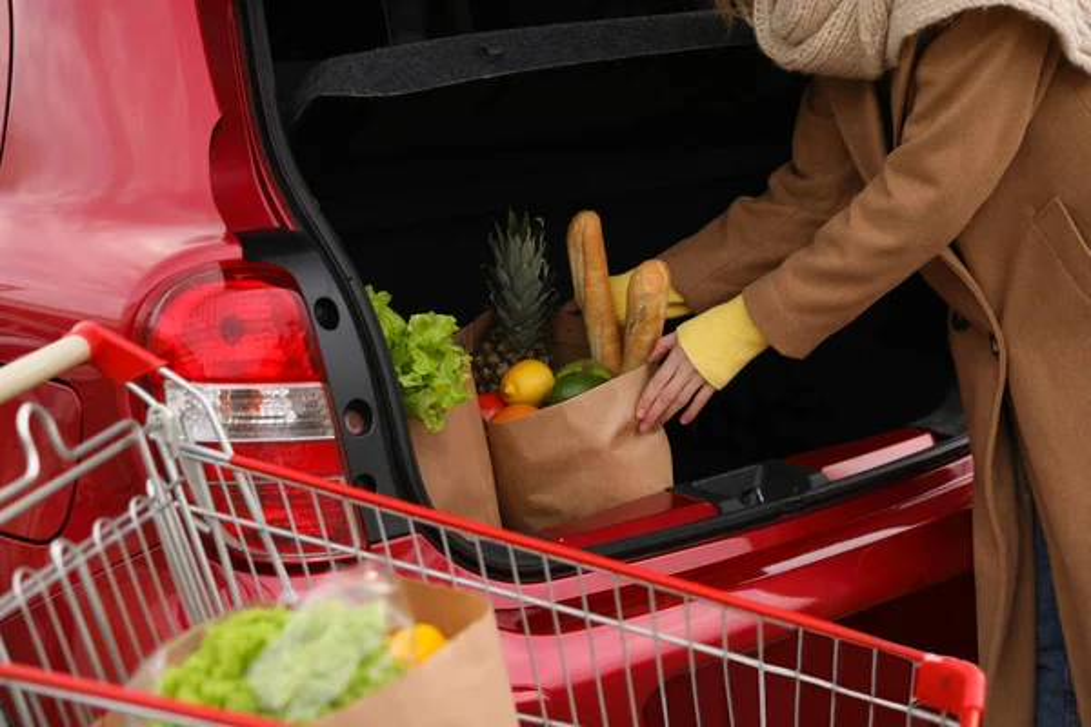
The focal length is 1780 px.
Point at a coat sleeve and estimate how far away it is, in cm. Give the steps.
Pixel: (770, 213)
Edges: (686, 304), (840, 135)
Size in the image = sqrt((840 - 686)^2 + (304 - 135)^2) = 229 px
Actual size ≈ 34.0 cm
Distance = focal length * actual size / size in the image = 1780 * 34.0 / 229 = 264.3 cm
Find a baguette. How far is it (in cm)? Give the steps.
Pixel: (595, 289)
Edges: (579, 213), (615, 375)
Size in the image = sqrt((615 - 579)^2 + (375 - 213)^2) = 166 px
Actual size ≈ 25.4 cm
Distance = focal length * actual size / size in the image = 1780 * 25.4 / 166 = 272.4 cm
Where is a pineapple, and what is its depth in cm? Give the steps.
Pixel: (515, 300)
Edges: (497, 391), (528, 217)
Size in the image = sqrt((528 - 497)^2 + (391 - 217)^2) = 177 px
Actual size ≈ 27.8 cm
Distance = focal length * actual size / size in the image = 1780 * 27.8 / 177 = 279.6 cm
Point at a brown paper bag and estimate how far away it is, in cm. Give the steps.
Pixel: (573, 444)
Edges: (557, 317), (582, 517)
Size in the image = sqrt((582 - 557)^2 + (517 - 317)^2) = 202 px
Actual size ≈ 28.2 cm
Distance = focal length * actual size / size in the image = 1780 * 28.2 / 202 = 248.5 cm
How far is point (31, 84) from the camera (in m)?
2.14
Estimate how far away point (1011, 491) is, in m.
2.33
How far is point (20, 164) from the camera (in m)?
2.16
